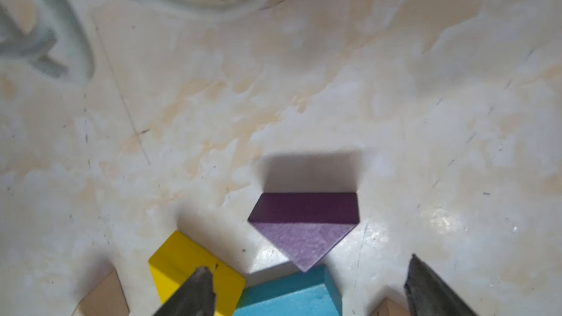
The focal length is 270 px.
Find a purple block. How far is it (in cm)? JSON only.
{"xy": [304, 223], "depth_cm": 13.6}
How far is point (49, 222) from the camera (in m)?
0.20
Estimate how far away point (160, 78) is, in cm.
15.8
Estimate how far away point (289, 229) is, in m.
0.14
